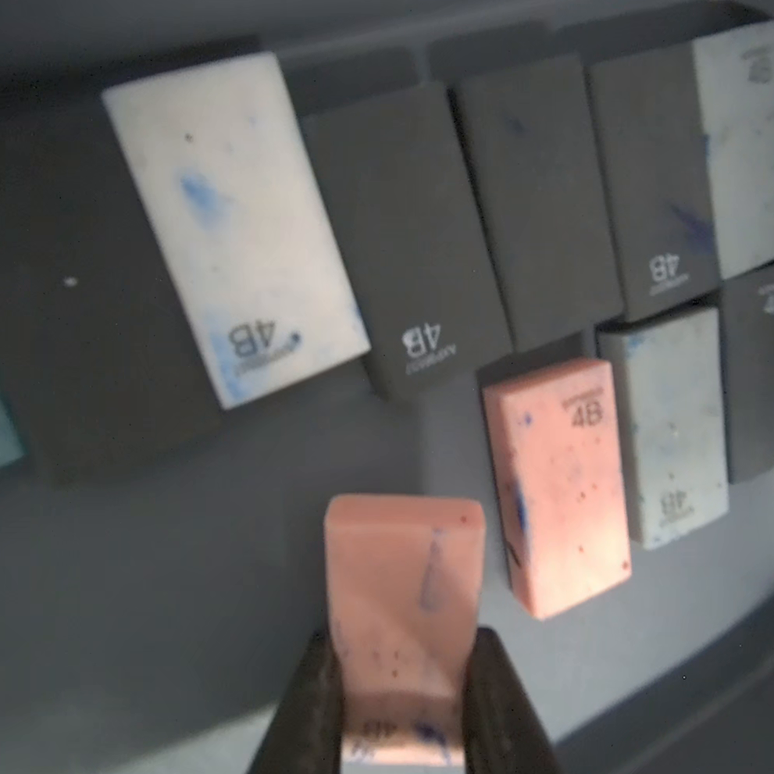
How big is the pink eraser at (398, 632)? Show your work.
Actual size ≈ 4.2 cm
Edge pixels: (392, 763), (406, 496)
Size in pixels = √((406 − 392)² + (763 − 496)²) = 267 px
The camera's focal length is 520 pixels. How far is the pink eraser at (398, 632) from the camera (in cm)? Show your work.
Distance = focal length × actual size ÷ size in pixels = 520 × 4.2 ÷ 267 = 8.2 cm
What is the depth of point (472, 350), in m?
0.090
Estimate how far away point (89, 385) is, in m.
0.071
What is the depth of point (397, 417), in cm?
9.9
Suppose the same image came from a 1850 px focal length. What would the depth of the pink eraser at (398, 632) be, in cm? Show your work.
Distance = focal length × actual size ÷ size in pixels = 1850 × 4.2 ÷ 267 = 29.1 cm
